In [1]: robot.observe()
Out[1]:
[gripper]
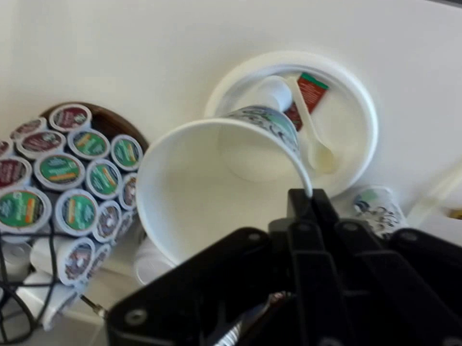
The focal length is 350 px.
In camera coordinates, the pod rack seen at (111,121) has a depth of 49.2cm.
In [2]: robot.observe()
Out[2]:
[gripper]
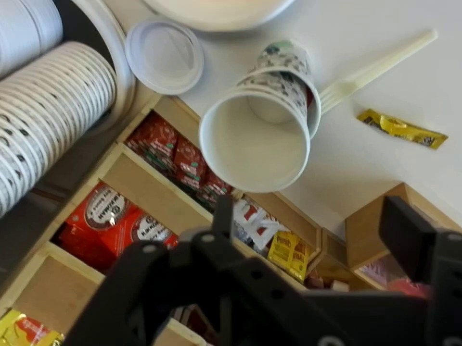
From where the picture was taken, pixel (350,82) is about 40.7cm away.
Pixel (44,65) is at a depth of 38.0cm.
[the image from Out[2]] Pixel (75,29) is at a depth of 41.9cm.
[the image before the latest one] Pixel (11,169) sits 37.8cm from the camera.
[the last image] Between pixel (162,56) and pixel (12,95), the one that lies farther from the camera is pixel (162,56).
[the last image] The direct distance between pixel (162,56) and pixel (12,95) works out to 16.7cm.
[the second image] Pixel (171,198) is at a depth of 38.7cm.
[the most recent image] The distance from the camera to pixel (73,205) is 34.5cm.
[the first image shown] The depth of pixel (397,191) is 49.6cm.
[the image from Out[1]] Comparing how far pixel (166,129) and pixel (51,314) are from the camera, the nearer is pixel (51,314).
